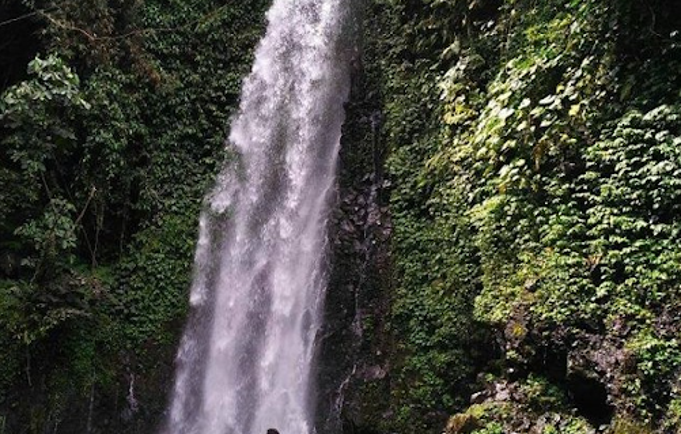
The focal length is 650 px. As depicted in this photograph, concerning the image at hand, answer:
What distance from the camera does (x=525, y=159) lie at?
8.44 meters

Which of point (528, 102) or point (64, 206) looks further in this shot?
point (64, 206)

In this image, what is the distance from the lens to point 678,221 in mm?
6892

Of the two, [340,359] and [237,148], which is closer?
[340,359]

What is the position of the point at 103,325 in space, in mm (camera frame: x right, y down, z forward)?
(-4541, 2087, 12164)

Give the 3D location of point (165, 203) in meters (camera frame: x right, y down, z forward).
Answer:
(-3.71, -0.29, 13.52)

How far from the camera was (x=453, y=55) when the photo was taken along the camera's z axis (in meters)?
11.3

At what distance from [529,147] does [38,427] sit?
9.40 m

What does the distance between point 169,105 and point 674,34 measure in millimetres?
10005

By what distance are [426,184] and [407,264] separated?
143 cm

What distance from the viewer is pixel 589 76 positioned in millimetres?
8160

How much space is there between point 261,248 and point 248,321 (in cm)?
155

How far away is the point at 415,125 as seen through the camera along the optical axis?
464 inches

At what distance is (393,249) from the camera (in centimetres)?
1108

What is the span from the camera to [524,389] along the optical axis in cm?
761

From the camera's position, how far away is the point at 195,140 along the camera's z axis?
14255 mm

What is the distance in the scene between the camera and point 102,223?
13.1m

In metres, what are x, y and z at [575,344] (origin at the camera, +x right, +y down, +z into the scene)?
(2.59, 1.41, 7.17)

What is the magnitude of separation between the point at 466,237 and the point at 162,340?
635cm

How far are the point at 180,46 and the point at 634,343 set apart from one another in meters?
11.6

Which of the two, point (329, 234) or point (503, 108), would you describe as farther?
point (329, 234)

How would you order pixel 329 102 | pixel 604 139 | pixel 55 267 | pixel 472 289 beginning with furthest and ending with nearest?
pixel 329 102 → pixel 55 267 → pixel 472 289 → pixel 604 139

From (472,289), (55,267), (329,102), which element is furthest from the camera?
(329,102)
